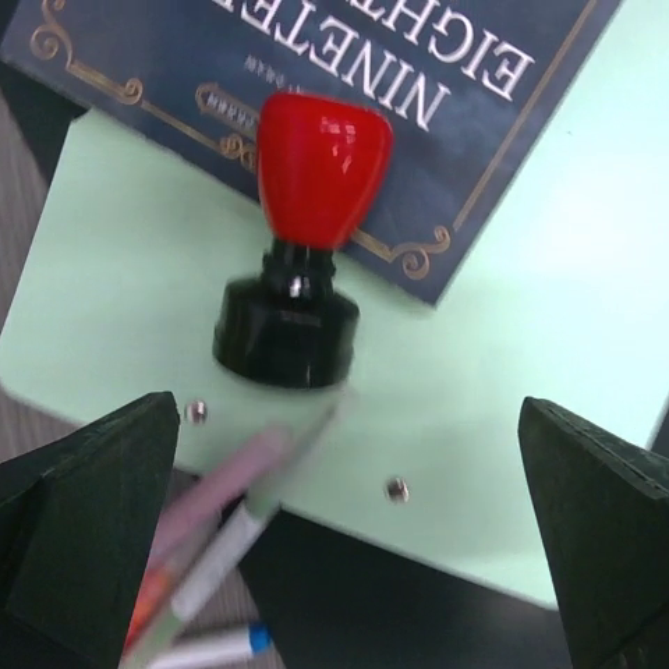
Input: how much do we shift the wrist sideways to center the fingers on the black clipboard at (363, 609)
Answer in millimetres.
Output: 5 to the right
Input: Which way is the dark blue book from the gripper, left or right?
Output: right
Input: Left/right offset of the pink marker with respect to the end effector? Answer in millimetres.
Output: 25 to the left
